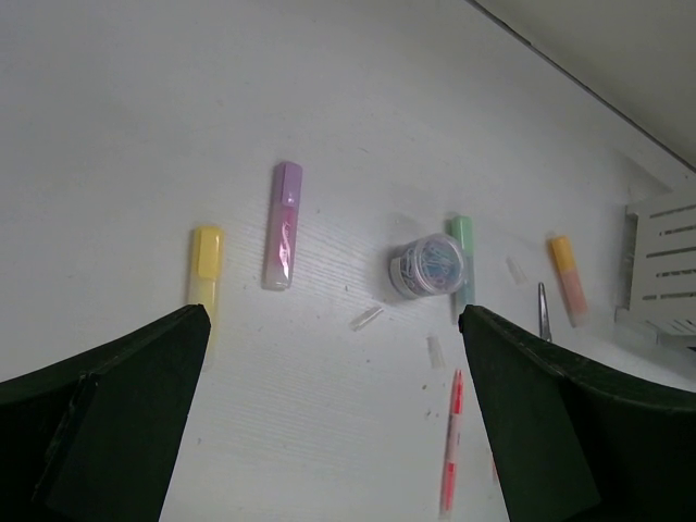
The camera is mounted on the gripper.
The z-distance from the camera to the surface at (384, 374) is 41.7 cm.
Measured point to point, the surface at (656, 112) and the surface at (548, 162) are 26.8 cm apart.
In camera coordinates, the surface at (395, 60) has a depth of 48.2 cm.
